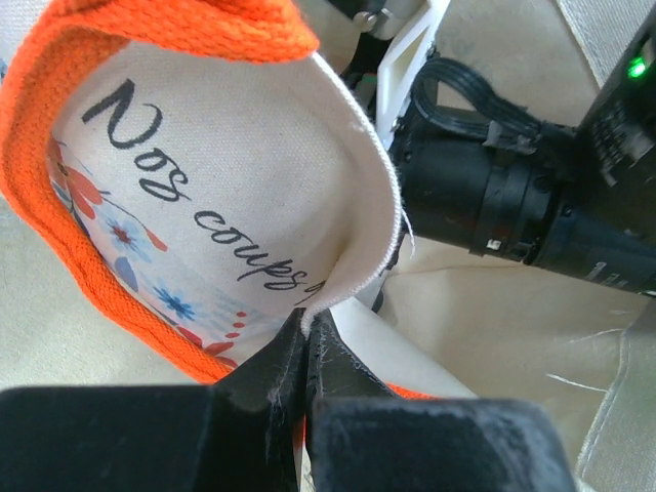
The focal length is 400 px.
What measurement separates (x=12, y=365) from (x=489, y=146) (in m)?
0.272

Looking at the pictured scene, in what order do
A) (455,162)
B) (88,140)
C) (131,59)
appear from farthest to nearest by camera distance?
1. (455,162)
2. (88,140)
3. (131,59)

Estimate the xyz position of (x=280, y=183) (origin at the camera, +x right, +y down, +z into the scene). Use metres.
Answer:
(-0.017, -0.021, 0.125)

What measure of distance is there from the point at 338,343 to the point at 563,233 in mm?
94

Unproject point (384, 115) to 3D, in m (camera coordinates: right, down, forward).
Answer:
(0.017, -0.045, 0.134)

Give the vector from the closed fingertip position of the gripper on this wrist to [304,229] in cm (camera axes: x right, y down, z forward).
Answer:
(-0.1, -3.2, -1.3)

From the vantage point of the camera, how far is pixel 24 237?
0.760ft

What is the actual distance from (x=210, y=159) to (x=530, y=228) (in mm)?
115

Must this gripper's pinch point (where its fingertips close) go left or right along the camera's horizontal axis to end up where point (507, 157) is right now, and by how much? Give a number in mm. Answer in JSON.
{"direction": "right", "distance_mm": 72}

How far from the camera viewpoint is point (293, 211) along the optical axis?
131mm

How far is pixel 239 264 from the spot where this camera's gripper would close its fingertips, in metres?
0.033

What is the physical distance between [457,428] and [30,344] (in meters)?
0.273

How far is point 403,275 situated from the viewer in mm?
282

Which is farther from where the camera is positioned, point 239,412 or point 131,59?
point 131,59

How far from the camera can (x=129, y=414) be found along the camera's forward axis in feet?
0.104

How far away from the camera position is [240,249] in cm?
14.7

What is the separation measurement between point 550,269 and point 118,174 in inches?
6.39

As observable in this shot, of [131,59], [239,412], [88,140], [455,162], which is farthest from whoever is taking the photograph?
[455,162]

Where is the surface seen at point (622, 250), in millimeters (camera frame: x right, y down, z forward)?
(101, 0, 138)

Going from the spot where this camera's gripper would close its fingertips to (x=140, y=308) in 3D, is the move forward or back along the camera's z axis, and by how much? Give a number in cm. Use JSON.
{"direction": "forward", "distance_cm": 2.3}

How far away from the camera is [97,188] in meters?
0.139

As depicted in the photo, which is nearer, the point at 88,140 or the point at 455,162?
the point at 88,140

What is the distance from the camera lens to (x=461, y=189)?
5.90 inches

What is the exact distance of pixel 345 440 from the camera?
31 mm

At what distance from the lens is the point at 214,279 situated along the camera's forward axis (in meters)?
0.157

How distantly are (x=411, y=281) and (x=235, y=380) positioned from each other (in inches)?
8.42

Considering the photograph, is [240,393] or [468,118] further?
[468,118]
